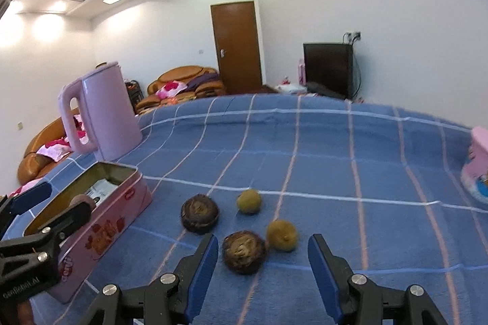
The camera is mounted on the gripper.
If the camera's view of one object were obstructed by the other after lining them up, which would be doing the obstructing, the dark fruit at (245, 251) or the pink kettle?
the dark fruit
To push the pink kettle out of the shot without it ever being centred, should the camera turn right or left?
right
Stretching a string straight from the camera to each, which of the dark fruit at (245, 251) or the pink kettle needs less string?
the dark fruit
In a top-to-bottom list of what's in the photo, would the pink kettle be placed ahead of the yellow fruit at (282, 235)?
yes
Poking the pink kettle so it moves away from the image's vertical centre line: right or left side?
right
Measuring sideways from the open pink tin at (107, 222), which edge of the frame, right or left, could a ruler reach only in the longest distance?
right
